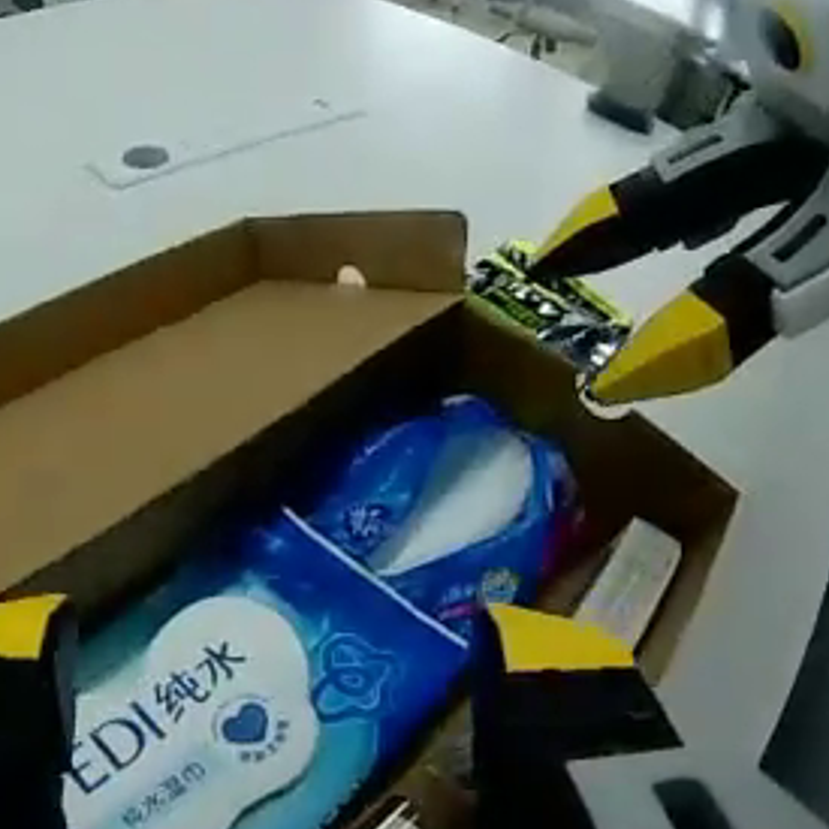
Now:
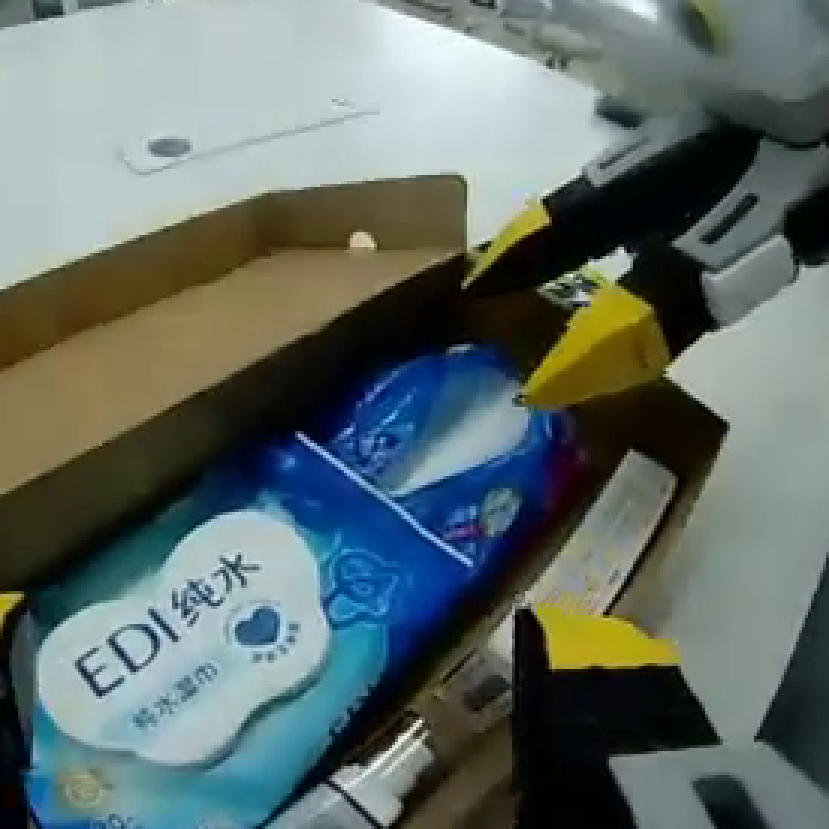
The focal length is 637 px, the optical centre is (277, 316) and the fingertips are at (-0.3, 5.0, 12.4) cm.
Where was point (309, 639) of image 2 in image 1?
[298, 737]
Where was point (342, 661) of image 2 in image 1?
[332, 758]
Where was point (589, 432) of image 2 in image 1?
[591, 494]
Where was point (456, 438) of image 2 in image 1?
[453, 507]
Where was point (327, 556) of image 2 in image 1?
[315, 642]
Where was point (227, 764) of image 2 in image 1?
out of view
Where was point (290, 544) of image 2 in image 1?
[277, 630]
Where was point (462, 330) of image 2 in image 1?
[460, 379]
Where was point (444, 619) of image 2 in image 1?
[435, 705]
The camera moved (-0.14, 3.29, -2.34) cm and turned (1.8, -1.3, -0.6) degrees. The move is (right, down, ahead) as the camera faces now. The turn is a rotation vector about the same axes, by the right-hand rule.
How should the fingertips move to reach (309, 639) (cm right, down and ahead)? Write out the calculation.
Match in image 1: (298, 737)
Lens distortion: too large to triangulate
Depth by eye ≈ 19.0 cm
Right of the camera ≈ 1.1 cm
Down from the camera ≈ 10.6 cm
From the fingertips = (right, down, depth) - fingertips = (1.1, 10.6, 19.0) - (-0.3, 5.0, 12.4) = (1.4, 5.6, 6.6) cm
Between the fingers? no
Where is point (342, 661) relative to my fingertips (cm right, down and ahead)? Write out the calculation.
Match in image 1: (332, 758)
Lens distortion: too large to triangulate
Depth by eye ≈ 18.7 cm
Right of the camera ≈ 2.1 cm
Down from the camera ≈ 11.3 cm
From the fingertips = (right, down, depth) - fingertips = (2.1, 11.3, 18.7) - (-0.3, 5.0, 12.4) = (2.4, 6.3, 6.3) cm
Between the fingers? no
